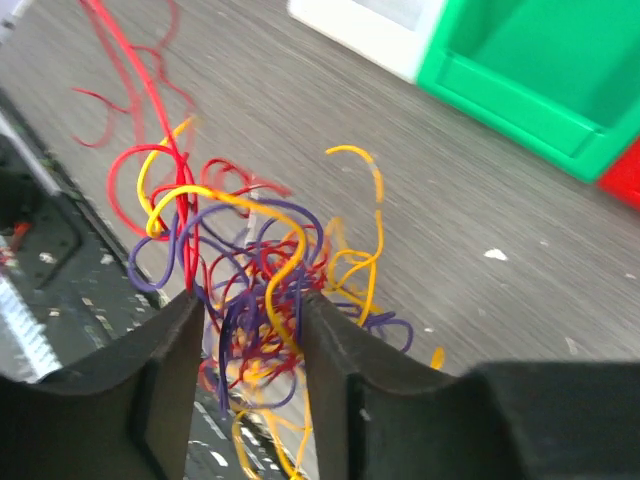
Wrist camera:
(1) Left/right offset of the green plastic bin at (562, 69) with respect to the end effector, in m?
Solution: Right by 0.199 m
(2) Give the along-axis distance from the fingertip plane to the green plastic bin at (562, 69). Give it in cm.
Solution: 18.0 cm
